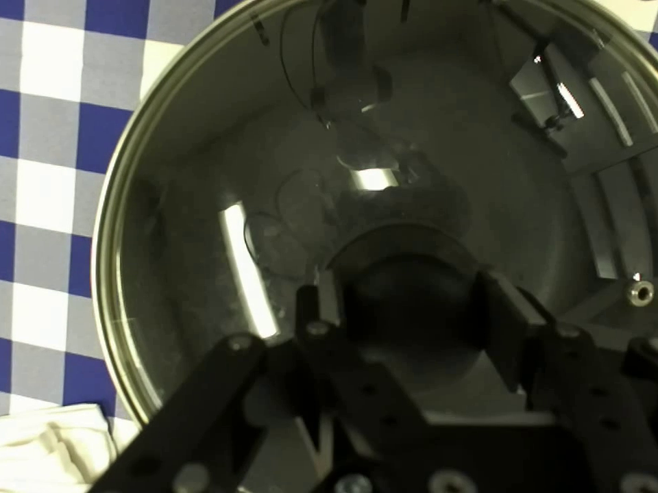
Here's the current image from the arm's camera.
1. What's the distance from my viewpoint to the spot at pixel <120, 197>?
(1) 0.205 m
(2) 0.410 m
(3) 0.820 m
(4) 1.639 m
(1)
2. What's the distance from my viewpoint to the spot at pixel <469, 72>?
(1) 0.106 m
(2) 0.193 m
(2)
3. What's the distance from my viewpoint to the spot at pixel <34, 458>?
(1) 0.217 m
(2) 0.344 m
(2)
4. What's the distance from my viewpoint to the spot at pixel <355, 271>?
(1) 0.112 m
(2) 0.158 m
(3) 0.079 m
(2)
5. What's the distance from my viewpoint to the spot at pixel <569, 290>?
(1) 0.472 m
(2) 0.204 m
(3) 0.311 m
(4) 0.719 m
(2)
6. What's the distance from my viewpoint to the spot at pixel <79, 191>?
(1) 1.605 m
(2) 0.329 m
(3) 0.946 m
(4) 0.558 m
(2)
